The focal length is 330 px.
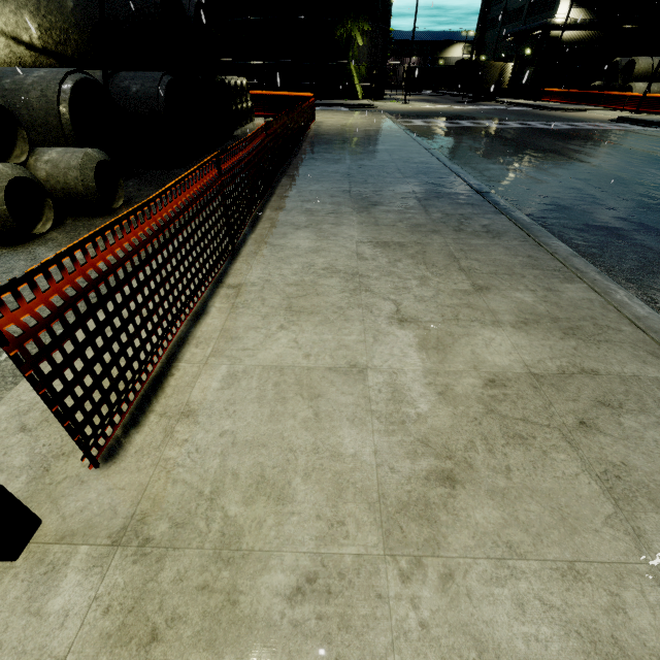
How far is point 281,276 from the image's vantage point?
3670 mm

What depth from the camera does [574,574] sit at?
58.7 inches

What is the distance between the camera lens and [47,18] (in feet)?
24.6

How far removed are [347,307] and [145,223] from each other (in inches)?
70.1

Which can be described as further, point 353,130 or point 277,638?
point 353,130

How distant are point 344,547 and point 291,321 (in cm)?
187

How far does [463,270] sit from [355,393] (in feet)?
7.72

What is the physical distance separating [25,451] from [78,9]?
34.0 ft

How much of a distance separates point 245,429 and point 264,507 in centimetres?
51

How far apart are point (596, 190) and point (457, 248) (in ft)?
20.4

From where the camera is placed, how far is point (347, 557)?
153 centimetres

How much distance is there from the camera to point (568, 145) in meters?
13.2

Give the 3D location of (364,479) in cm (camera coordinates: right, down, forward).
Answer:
(19, 83, 183)

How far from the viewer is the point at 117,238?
6.53ft

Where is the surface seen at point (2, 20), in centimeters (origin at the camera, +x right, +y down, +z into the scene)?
(-746, -706, 752)

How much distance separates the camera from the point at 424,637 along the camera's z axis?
1314 mm

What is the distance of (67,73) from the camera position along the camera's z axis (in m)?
5.88

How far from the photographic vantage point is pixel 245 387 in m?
2.36

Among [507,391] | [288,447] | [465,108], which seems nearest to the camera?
[288,447]

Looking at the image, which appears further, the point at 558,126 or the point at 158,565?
the point at 558,126

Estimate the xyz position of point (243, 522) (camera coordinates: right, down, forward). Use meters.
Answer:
(-0.43, 0.96, 1.65)

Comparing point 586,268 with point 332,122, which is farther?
point 332,122

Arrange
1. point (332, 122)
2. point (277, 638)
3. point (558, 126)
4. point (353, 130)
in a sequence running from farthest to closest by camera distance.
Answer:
point (558, 126) → point (332, 122) → point (353, 130) → point (277, 638)
